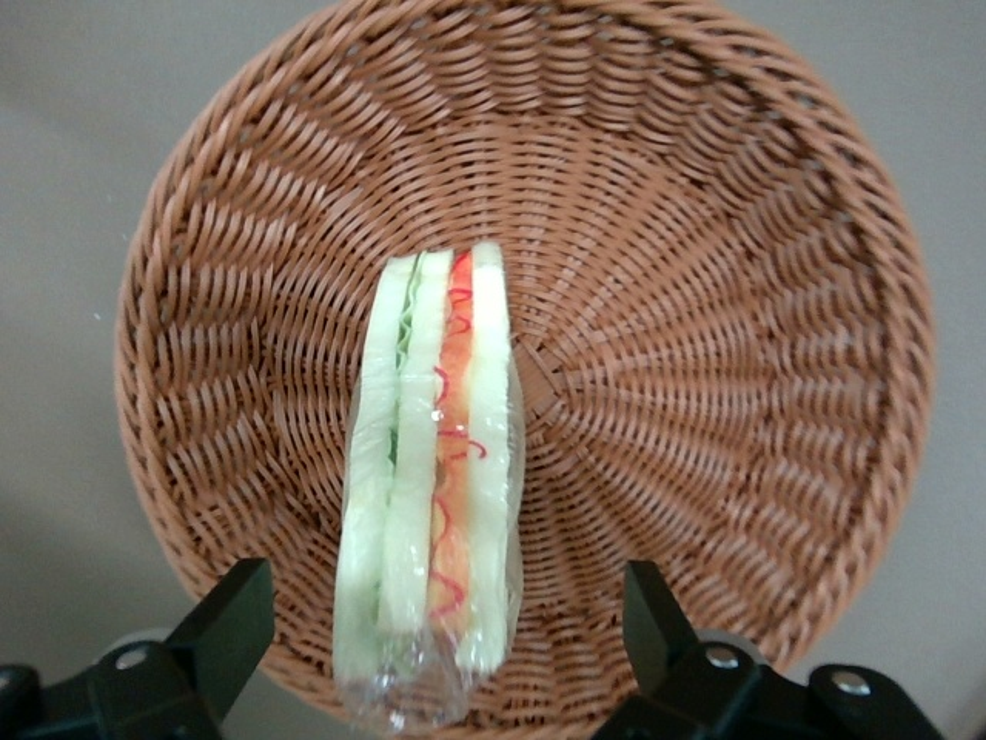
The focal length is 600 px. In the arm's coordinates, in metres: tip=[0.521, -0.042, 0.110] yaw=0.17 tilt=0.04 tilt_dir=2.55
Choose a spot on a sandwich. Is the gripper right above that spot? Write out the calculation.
Sandwich: at (432, 492)
Going straight down, the gripper lands at: (452, 569)
Error right in the picture ≈ -0.006 m
Error up in the picture ≈ 0.019 m
Picture right, in the arm's axes = (cos(yaw), sin(yaw)) = (cos(0.17), sin(0.17)) = (0.986, 0.169)
Picture up, in the arm's axes = (-sin(yaw), cos(yaw)) = (-0.169, 0.986)
Move = error right · picture right + error up · picture up = -0.006 · (0.986, 0.169) + 0.019 · (-0.169, 0.986) = (-0.009, 0.018) m
Goal = tip + move = (0.521, -0.042) + (-0.009, 0.018) = (0.512, -0.024) m
Distance to move = √((-0.009)² + 0.018²) = 0.02012 m
Lined up (within 0.02 m)? 0.02012 ≥ 0.02, so no
